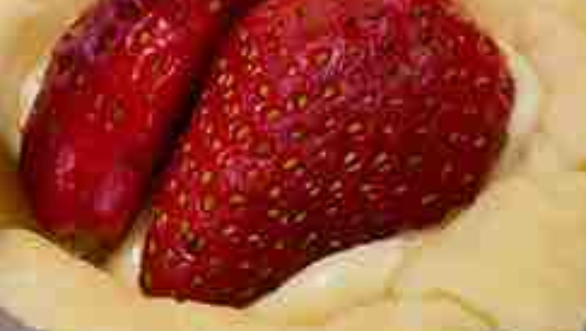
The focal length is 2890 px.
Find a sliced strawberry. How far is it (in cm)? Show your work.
Pixel: (326, 131)
Endpoints: (143, 281), (466, 20)
Apparent size = sqrt((466 - 143)^2 + (281 - 20)^2) = 415 px
Actual size ≈ 4.1 cm
Depth = focal length * actual size / apparent size = 2890 * 4.1 / 415 = 28.6 cm
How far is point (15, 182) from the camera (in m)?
0.300
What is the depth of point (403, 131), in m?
0.283
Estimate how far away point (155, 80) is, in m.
0.294
